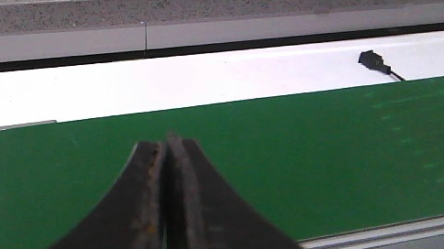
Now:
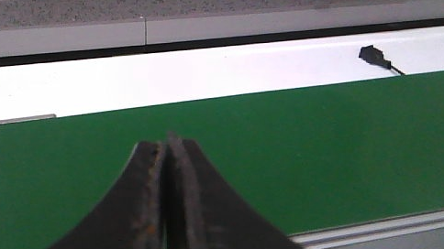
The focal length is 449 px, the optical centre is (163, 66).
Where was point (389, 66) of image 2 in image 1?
[388, 71]
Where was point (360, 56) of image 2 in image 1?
[359, 61]
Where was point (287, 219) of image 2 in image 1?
[287, 226]
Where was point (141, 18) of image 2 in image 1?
[142, 23]
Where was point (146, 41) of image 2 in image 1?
[146, 46]
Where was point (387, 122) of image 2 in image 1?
[386, 128]
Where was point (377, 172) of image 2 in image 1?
[376, 179]
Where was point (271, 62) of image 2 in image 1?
[270, 67]
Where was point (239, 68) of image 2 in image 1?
[239, 73]
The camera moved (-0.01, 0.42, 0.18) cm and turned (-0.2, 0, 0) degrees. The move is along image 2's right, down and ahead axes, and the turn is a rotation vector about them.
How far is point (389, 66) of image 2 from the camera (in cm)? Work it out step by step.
Same point in image 1: (388, 71)
Lens distortion: small
Corrected for the turn = (388, 71) rotated by (0.2, 0, 0) degrees = (388, 69)
Parallax in y = 69 - 66 = 3 px, too small to triangulate
Estimated depth ≈ 57.2 cm
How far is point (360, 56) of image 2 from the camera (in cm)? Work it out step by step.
Same point in image 1: (359, 61)
Lens distortion: small
Corrected for the turn = (359, 61) rotated by (0.2, 0, 0) degrees = (359, 59)
Parallax in y = 59 - 56 = 3 px, too small to triangulate
Estimated depth ≈ 59.4 cm
